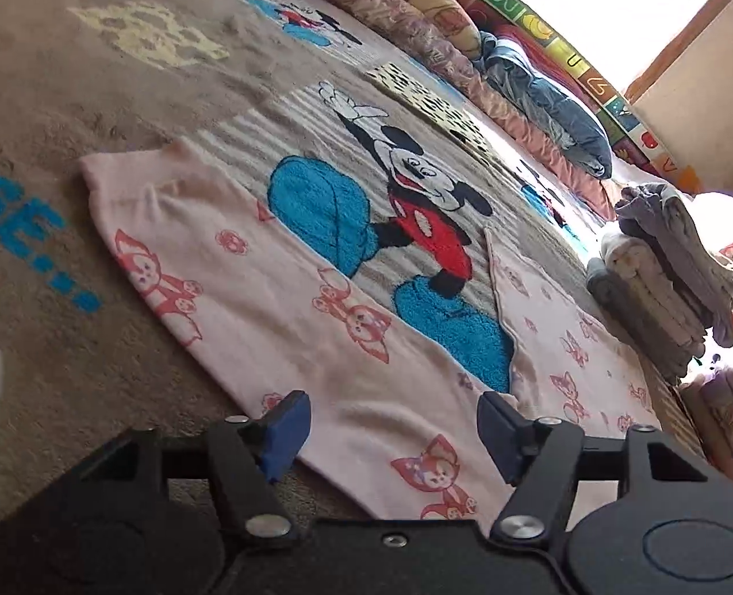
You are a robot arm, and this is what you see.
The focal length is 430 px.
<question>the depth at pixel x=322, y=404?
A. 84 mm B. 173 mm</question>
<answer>B</answer>
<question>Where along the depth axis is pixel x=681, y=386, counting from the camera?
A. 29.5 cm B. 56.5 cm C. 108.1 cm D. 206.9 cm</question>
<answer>B</answer>
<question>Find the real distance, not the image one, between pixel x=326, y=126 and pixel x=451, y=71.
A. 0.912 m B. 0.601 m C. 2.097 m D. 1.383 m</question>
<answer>A</answer>
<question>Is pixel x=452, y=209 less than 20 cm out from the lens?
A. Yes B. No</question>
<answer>B</answer>
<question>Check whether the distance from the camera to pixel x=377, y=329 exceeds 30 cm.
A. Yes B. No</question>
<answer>B</answer>
